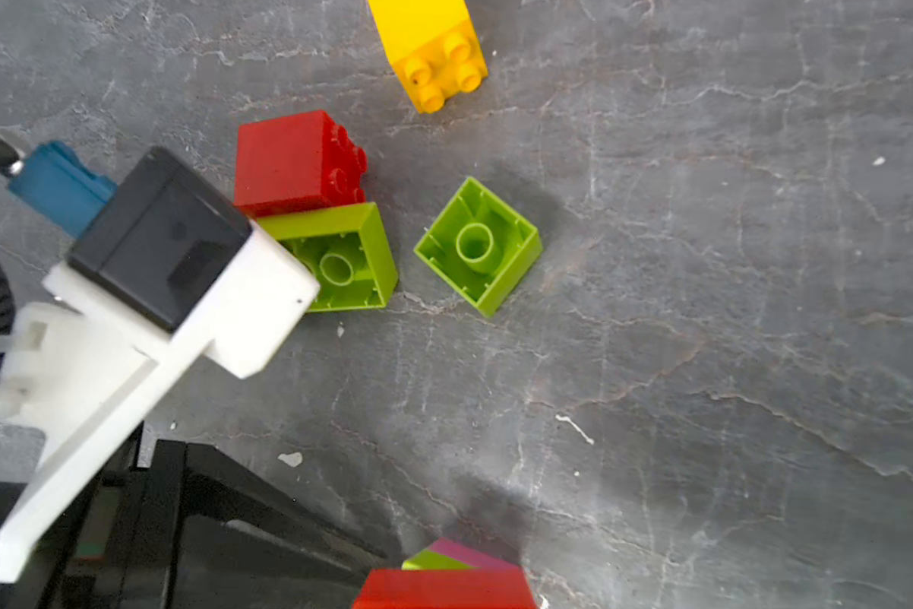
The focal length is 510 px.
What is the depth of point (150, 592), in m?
0.11
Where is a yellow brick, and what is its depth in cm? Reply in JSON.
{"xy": [419, 10], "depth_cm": 18.2}
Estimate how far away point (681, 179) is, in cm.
17.9
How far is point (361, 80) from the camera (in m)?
0.22
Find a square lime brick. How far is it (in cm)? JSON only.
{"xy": [333, 238], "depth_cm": 19.0}
